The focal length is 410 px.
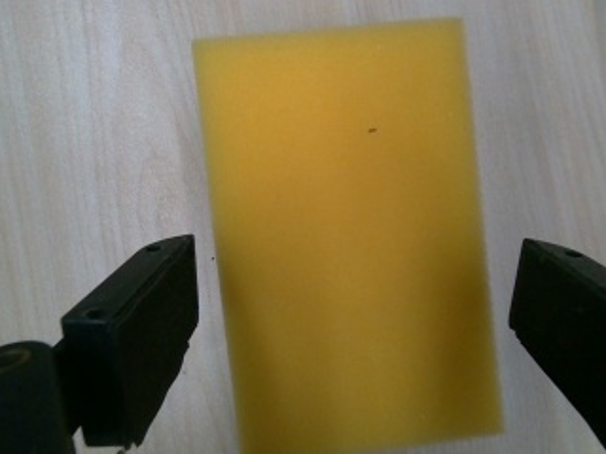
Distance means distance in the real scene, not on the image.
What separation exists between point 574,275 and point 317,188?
60 mm

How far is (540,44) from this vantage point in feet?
0.449

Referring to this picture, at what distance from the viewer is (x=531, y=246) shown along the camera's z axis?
8.6cm

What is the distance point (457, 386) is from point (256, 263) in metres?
0.064

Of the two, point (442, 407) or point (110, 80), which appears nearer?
point (442, 407)

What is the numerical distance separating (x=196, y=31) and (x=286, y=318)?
96 millimetres

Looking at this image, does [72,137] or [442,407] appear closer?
[442,407]

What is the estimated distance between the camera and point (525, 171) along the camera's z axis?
5.44 inches

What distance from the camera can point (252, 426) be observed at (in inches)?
4.44

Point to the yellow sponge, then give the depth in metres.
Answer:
(349,227), 0.107 metres

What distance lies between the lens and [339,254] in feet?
0.353

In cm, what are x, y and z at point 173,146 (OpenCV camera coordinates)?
(-4.2, -2.6, 13.5)

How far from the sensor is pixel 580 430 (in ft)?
0.466

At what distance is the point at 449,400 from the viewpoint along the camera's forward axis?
4.33 inches

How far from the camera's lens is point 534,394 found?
0.463ft

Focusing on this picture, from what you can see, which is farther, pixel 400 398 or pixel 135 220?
pixel 135 220

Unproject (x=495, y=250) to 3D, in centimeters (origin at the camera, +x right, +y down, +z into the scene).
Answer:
(6.6, 0.8, 13.9)

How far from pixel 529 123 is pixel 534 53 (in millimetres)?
24
